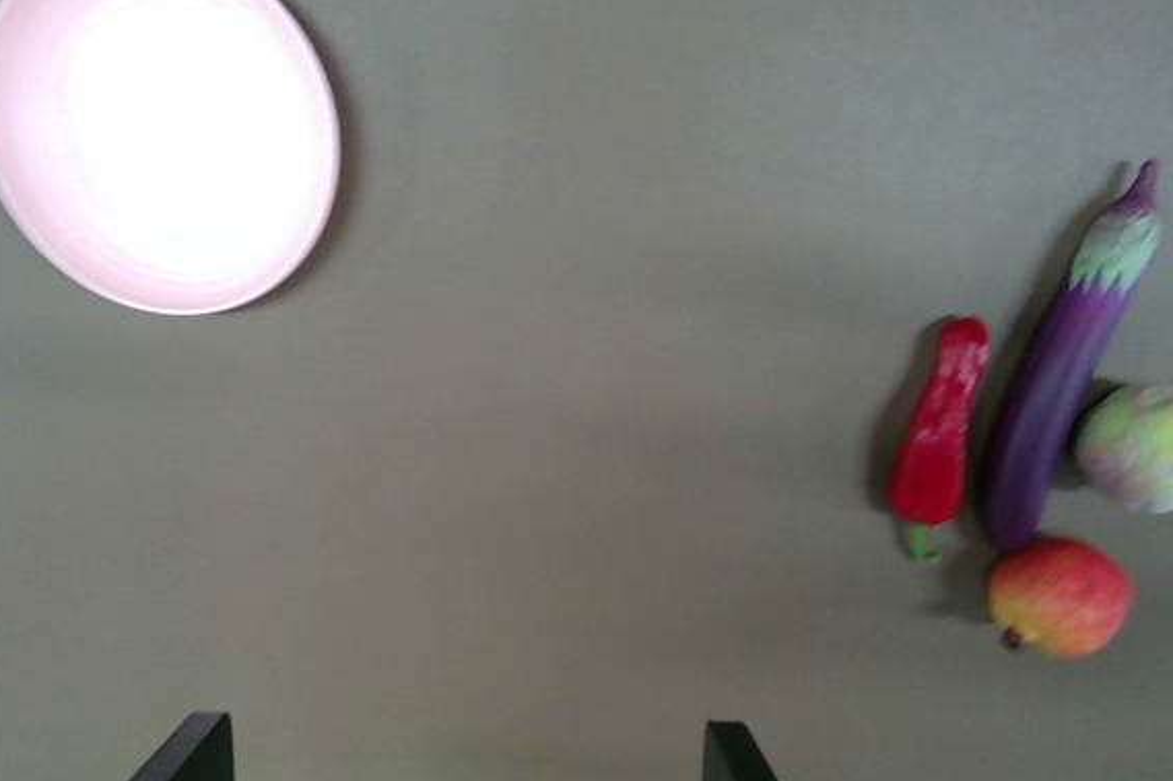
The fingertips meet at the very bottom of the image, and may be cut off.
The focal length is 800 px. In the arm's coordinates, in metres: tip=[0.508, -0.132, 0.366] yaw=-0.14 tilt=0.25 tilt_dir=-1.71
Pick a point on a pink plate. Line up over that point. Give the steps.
Pink plate: pixel (157, 124)
Spot straight below the gripper: (501, 368)
Gap right in the image ≈ -0.193 m
Gap up in the image ≈ 0.150 m
Image right, in the arm's axes = (cos(yaw), sin(yaw)) = (cos(-0.14), sin(-0.14)) = (0.990, -0.140)
Image up, in the arm's axes = (-sin(yaw), cos(yaw)) = (0.140, 0.990)
Move = gap right × image right + gap up × image up = -0.193 × (0.990, -0.140) + 0.150 × (0.140, 0.990) = (-0.170, 0.176) m
Target = tip + move = (0.508, -0.132) + (-0.170, 0.176) = (0.338, 0.044) m
Distance to move = √((-0.170)² + 0.176²) = 0.245 m
Already lined up (within 0.02 m)? 0.245 ≥ 0.02, so no
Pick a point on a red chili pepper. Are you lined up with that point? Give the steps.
Red chili pepper: pixel (928, 485)
Spot straight below the gripper: (501, 368)
Gap right in the image ≈ 0.272 m
Gap up in the image ≈ -0.074 m
Image right, in the arm's axes = (cos(yaw), sin(yaw)) = (cos(-0.14), sin(-0.14)) = (0.990, -0.140)
Image up, in the arm's axes = (-sin(yaw), cos(yaw)) = (0.140, 0.990)
Move = gap right × image right + gap up × image up = 0.272 × (0.990, -0.140) + (-0.074) × (0.140, 0.990) = (0.259, -0.111) m
Target = tip + move = (0.508, -0.132) + (0.259, -0.111) = (0.767, -0.243) m
Distance to move = √(0.259² + (-0.111)²) = 0.282 m
Lined up (within 0.02 m)? 0.282 ≥ 0.02, so no
